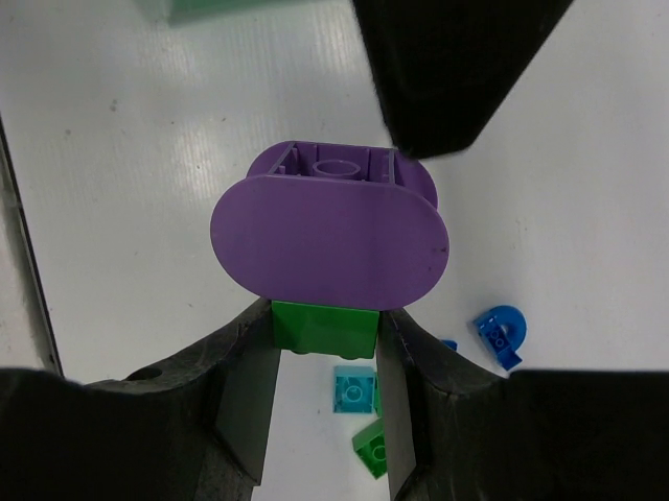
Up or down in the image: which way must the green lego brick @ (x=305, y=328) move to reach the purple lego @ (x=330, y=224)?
up
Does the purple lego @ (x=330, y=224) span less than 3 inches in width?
yes
